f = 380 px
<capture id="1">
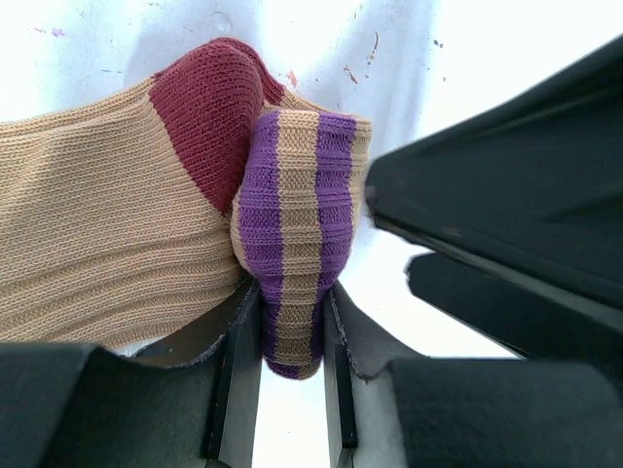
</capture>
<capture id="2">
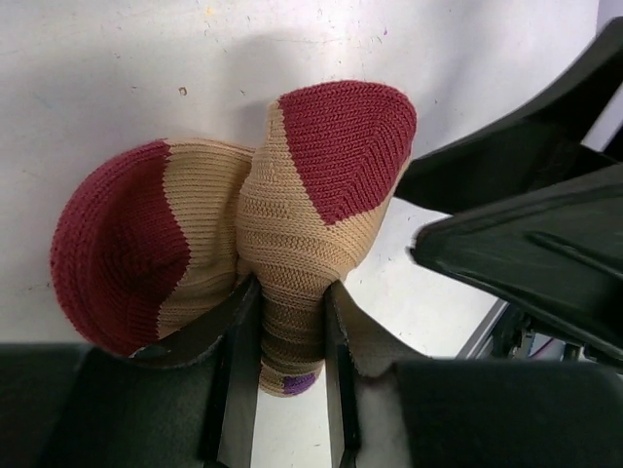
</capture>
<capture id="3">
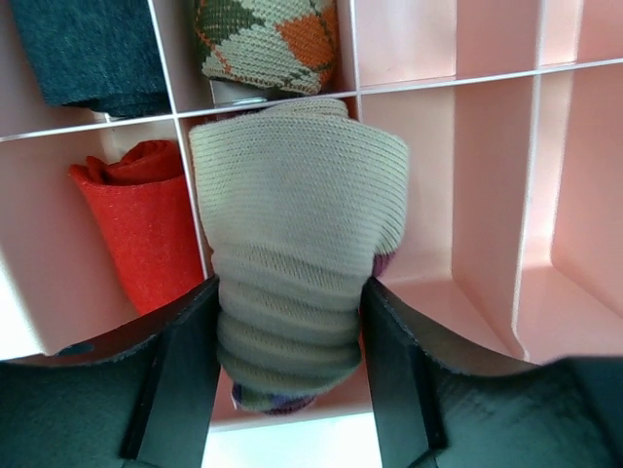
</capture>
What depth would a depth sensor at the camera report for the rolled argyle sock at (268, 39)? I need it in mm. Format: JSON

{"estimate_mm": 114}

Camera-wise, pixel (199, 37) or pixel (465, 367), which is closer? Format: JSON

{"estimate": "pixel (465, 367)"}

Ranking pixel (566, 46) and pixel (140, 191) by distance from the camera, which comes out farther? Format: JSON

{"estimate": "pixel (566, 46)"}

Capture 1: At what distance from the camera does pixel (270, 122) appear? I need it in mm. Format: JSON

{"estimate_mm": 105}

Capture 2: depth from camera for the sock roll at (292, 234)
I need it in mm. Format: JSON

{"estimate_mm": 122}

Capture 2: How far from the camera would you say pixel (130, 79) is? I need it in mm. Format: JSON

{"estimate_mm": 118}

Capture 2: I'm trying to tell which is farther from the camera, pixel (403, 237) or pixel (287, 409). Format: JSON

{"estimate": "pixel (403, 237)"}

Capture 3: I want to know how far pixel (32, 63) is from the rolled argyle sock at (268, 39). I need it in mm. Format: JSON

{"estimate_mm": 80}

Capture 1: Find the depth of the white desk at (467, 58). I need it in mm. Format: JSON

{"estimate_mm": 186}

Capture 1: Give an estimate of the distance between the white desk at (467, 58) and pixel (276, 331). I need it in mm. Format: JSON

{"estimate_mm": 161}

